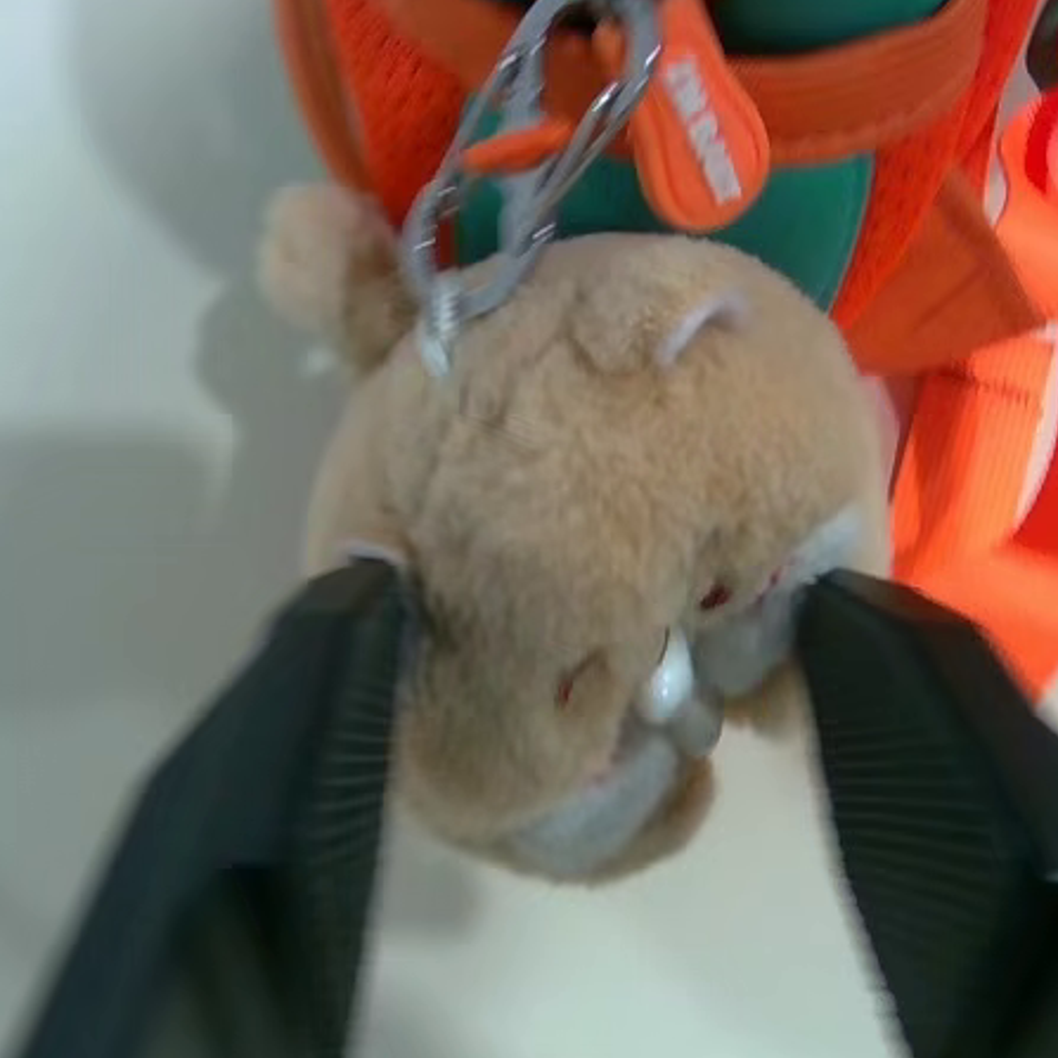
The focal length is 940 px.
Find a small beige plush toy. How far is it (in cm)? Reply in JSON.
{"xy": [597, 578], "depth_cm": 9.0}
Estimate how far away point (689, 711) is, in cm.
10.2
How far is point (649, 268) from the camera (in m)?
0.094
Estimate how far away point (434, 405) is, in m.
0.098
